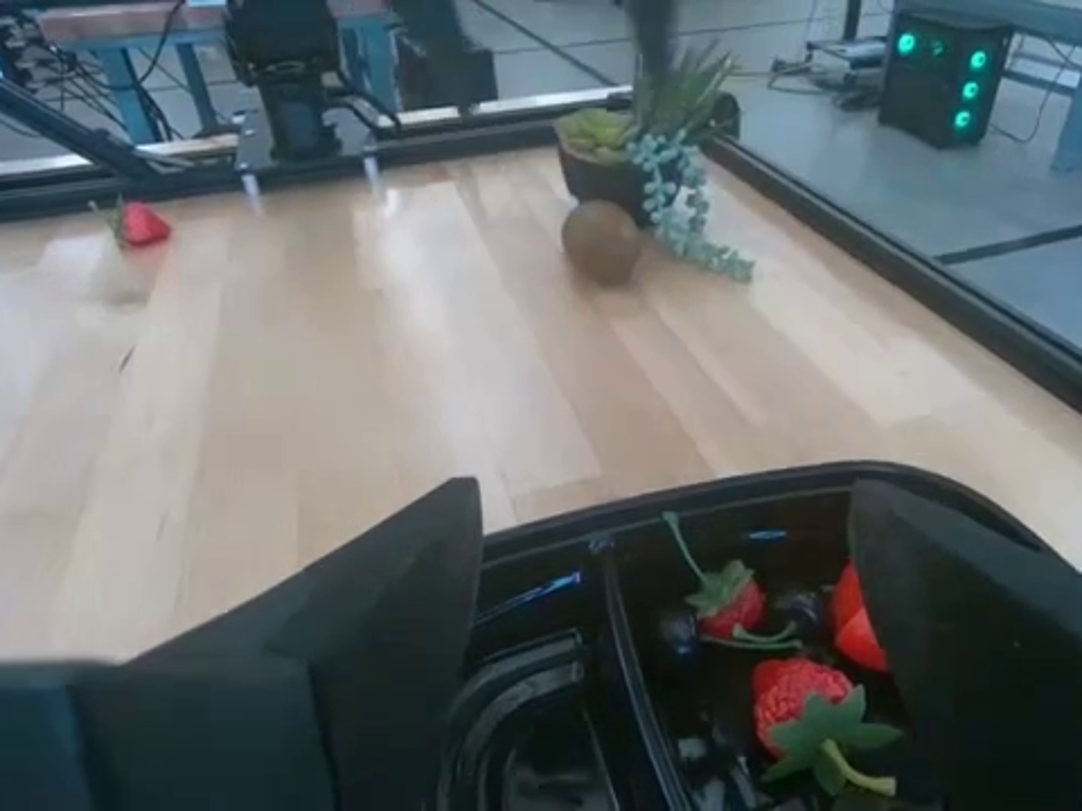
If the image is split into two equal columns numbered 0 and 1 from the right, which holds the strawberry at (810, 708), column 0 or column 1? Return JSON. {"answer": "column 0"}
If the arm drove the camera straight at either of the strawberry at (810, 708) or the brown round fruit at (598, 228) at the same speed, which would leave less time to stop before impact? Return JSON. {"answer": "the strawberry"}
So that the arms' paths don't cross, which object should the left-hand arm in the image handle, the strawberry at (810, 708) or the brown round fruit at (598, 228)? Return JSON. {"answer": "the brown round fruit"}
